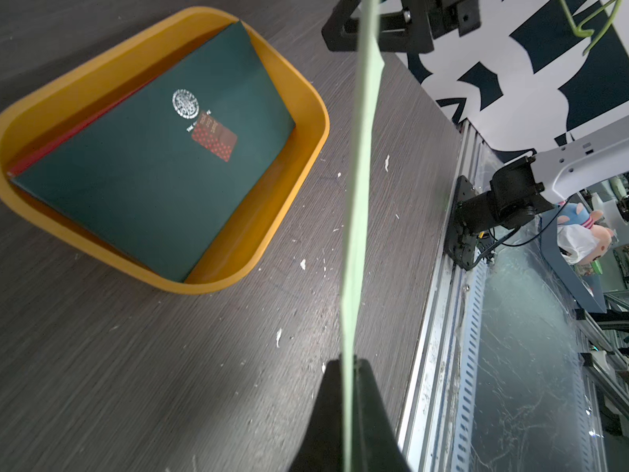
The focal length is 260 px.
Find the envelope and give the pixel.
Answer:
(361, 184)

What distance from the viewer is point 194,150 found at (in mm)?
228

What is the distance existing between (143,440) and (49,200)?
16.1 cm

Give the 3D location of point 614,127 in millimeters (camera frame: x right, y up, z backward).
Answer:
(363, 123, -278)

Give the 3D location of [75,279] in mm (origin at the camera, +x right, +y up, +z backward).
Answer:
(-172, -29, -212)

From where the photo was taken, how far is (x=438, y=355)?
36.4 cm

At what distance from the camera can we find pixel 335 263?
1.061 feet

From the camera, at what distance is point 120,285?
22.3 centimetres

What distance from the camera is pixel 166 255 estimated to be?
0.695 ft

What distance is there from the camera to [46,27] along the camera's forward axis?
0.25m

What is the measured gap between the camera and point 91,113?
0.693 ft

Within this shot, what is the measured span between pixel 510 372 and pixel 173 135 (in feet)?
1.89

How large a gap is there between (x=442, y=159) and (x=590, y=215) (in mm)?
464

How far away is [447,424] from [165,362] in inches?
13.40

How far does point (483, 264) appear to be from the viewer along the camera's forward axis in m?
0.48

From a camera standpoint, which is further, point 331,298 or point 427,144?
point 427,144

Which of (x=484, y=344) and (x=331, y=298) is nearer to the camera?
(x=331, y=298)

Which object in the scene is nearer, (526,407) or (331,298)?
(331,298)
